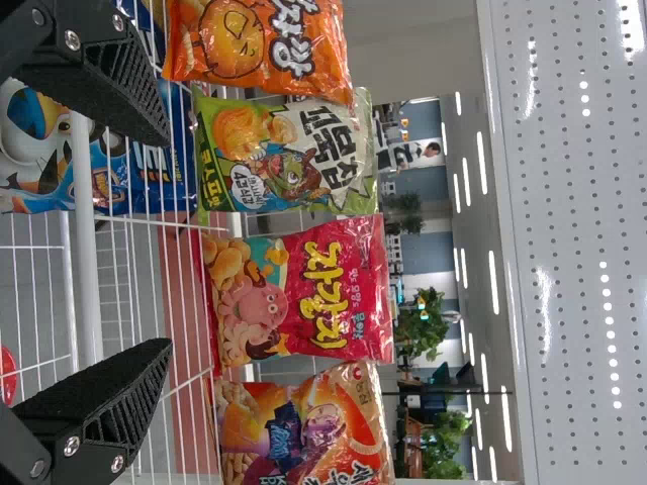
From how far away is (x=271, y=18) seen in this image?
1.469ft

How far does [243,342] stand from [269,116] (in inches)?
10.40

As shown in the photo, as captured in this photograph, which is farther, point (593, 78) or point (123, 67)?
point (593, 78)

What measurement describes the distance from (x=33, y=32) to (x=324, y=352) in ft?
1.334

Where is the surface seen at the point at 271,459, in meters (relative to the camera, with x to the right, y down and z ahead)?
(-0.062, 0.241, 0.434)

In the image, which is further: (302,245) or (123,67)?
(302,245)

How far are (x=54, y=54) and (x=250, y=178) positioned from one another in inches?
13.84

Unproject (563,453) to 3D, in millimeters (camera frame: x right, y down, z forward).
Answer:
(272, 247, 455)

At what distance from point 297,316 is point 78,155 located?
25.8 centimetres

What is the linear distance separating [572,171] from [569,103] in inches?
3.12

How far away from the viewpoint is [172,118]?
480 millimetres

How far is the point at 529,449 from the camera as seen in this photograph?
18.15 inches

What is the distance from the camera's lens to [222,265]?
45.1 cm

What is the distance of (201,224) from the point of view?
0.467m

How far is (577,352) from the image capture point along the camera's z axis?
454mm

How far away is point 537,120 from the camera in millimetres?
464

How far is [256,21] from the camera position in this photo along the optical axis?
439 millimetres

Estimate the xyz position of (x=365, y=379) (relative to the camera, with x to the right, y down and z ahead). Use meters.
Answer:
(0.044, 0.165, 0.469)

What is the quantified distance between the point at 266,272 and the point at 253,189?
0.096 metres

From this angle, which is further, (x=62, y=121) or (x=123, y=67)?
(x=62, y=121)

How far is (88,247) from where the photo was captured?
11.62 inches
